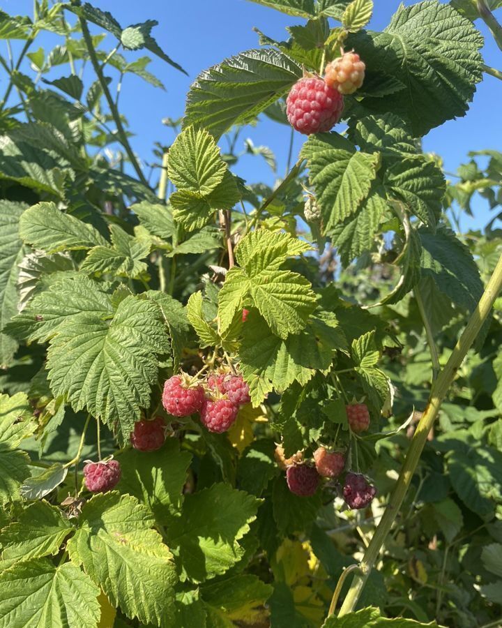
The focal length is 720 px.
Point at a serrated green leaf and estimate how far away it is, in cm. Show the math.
Location: (110, 361)
Edge pixels: (75, 410), (150, 301)
Size in the image = √((150 - 75)² + (410 - 301)²) = 132 px
Physical size ≈ 5.5 cm
Distance from the camera = focal length × physical size / size in the image = 720 × 5.5 / 132 = 30.0 cm
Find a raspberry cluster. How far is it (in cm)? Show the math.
Location: (209, 402)
Edge pixels: (162, 396), (249, 400)
Size in the image = √((249 - 162)² + (400 - 396)²) = 87 px
Physical size ≈ 3.6 cm
Distance from the camera = focal length × physical size / size in the image = 720 × 3.6 / 87 = 29.8 cm
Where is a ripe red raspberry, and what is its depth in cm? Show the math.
Location: (314, 106)
Edge pixels: (287, 97), (340, 115)
Size in the image = √((340 - 287)² + (115 - 97)²) = 56 px
Physical size ≈ 2.2 cm
Distance from the camera = focal length × physical size / size in the image = 720 × 2.2 / 56 = 28.3 cm
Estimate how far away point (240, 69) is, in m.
0.31
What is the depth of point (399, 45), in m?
0.31
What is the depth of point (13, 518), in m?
0.30
